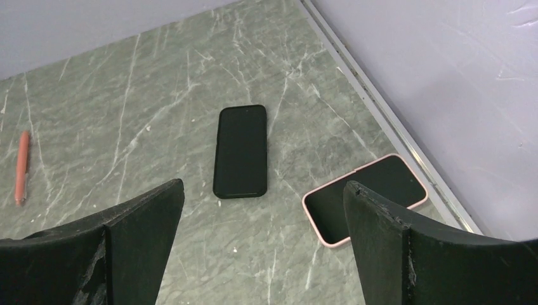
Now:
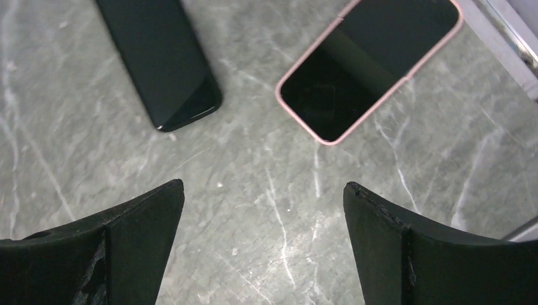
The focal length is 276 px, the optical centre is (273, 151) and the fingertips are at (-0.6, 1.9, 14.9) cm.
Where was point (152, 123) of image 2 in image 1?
[212, 189]
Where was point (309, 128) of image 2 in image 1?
[317, 229]
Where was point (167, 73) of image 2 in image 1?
[239, 164]
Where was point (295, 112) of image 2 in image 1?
[311, 215]
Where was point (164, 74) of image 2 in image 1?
[237, 164]
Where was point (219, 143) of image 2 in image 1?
[249, 219]
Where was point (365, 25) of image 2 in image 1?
[368, 180]
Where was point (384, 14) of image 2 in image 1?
[381, 178]
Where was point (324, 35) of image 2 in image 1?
[342, 177]
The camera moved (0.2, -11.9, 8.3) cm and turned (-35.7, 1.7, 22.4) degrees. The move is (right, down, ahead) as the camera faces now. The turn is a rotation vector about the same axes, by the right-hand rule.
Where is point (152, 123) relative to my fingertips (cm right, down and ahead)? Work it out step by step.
Match in image 1: (212, 189)
Lens distortion: small
With the camera's turn undone = (212, 189) rotated by (35.7, -1.7, -22.4) degrees = (182, 36)
Disparity in y = 36 − 123 = -87 px
Pixels from centre = 36 − 151 = -115 px
Depth = (focal length × move down − pixels from centre × move ahead) ÷ disparity = (276 × (-11.9) − (-115) × 8.3) ÷ (-87) = (-3284.4 − (-954.5)) ÷ (-87) = -2329.9 ÷ (-87) = 26.8 cm
Right of the camera = (x − centre x) × depth ÷ focal length = (152 − 273) × 26.8 ÷ 276 = -11.7 cm
Down from the camera = (y − centre y) × depth ÷ focal length = (123 − 151) × 26.8 ÷ 276 = -2.7 cm
Offset = (right, down, depth) − fingertips = (-11.7, -2.7, 26.8) − (-0.6, 1.9, 14.9) = (-11.1, -4.6, 11.9) cm
If I closed now, would that point be between the fingertips? no
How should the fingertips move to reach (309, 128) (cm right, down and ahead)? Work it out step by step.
Match in image 1: (317, 229)
Lens distortion: small
With the camera's turn undone = (317, 229) rotated by (35.7, -1.7, -22.4) degrees = (302, 33)
Disparity in y = 33 − 128 = -95 px
Pixels from centre = 33 − 151 = -118 px
Depth = (focal length × move down − pixels from centre × move ahead) ÷ disparity = (276 × (-11.9) − (-118) × 8.3) ÷ (-95) = (-3284.4 − (-979.4)) ÷ (-95) = -2305 ÷ (-95) = 24.3 cm
Right of the camera = (x − centre x) × depth ÷ focal length = (309 − 273) × 24.3 ÷ 276 = 3.2 cm
Down from the camera = (y − centre y) × depth ÷ focal length = (128 − 151) × 24.3 ÷ 276 = -2.0 cm
Offset = (right, down, depth) − fingertips = (3.2, -2.0, 24.3) − (-0.6, 1.9, 14.9) = (3.8, -3.9, 9.4) cm
If I closed now, would that point be between the fingertips? no
